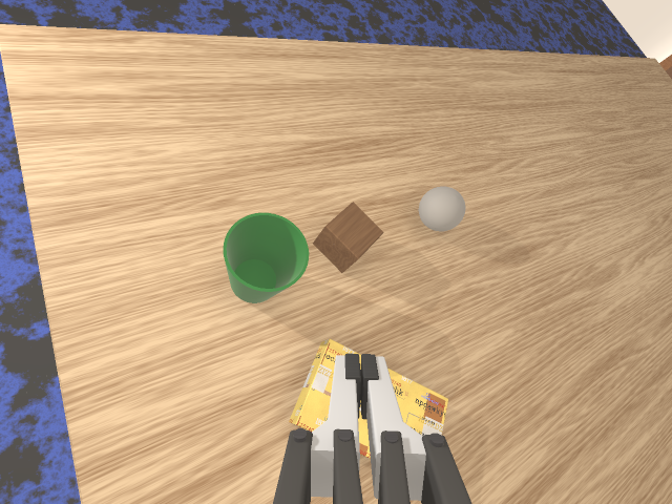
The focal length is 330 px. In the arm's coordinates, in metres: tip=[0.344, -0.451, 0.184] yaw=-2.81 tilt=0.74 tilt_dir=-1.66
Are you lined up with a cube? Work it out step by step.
Cube: pixel (348, 237)
Spot straight below the gripper: (272, 382)
Gap right in the image ≈ 0.065 m
Gap up in the image ≈ 0.170 m
Image right, in the arm's axes = (cos(yaw), sin(yaw)) = (cos(-2.81), sin(-2.81)) = (-0.946, -0.326)
Image up, in the arm's axes = (-sin(yaw), cos(yaw)) = (0.326, -0.946)
Move = gap right · image right + gap up · image up = 0.065 · (-0.946, -0.326) + 0.170 · (0.326, -0.946) = (-0.006, -0.182) m
New position = tip + move = (0.344, -0.451) + (-0.006, -0.182) = (0.338, -0.633) m
Length of the move = √((-0.006)² + (-0.182)²) = 0.182 m
Lined up (within 0.02 m)? 0.182 ≥ 0.02, so no
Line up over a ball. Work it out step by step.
Ball: pixel (442, 208)
Spot straight below the gripper: (272, 382)
Gap right in the image ≈ 0.214 m
Gap up in the image ≈ 0.248 m
Image right, in the arm's axes = (cos(yaw), sin(yaw)) = (cos(-2.81), sin(-2.81)) = (-0.946, -0.326)
Image up, in the arm's axes = (-sin(yaw), cos(yaw)) = (0.326, -0.946)
Move = gap right · image right + gap up · image up = 0.214 · (-0.946, -0.326) + 0.248 · (0.326, -0.946) = (-0.122, -0.304) m
New position = tip + move = (0.344, -0.451) + (-0.122, -0.304) = (0.222, -0.755) m
Length of the move = √((-0.122)² + (-0.304)²) = 0.328 m
Lined up before the move (within 0.02 m)? 0.328 ≥ 0.02, so no
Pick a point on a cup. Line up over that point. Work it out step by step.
Cup: pixel (264, 256)
Spot straight below the gripper: (272, 382)
Gap right in the image ≈ -0.030 m
Gap up in the image ≈ 0.144 m
Image right, in the arm's axes = (cos(yaw), sin(yaw)) = (cos(-2.81), sin(-2.81)) = (-0.946, -0.326)
Image up, in the arm's axes = (-sin(yaw), cos(yaw)) = (0.326, -0.946)
Move = gap right · image right + gap up · image up = -0.030 · (-0.946, -0.326) + 0.144 · (0.326, -0.946) = (0.075, -0.126) m
New position = tip + move = (0.344, -0.451) + (0.075, -0.126) = (0.419, -0.577) m
Length of the move = √(0.075² + (-0.126)²) = 0.147 m
Lined up before the move (within 0.02 m)? 0.147 ≥ 0.02, so no
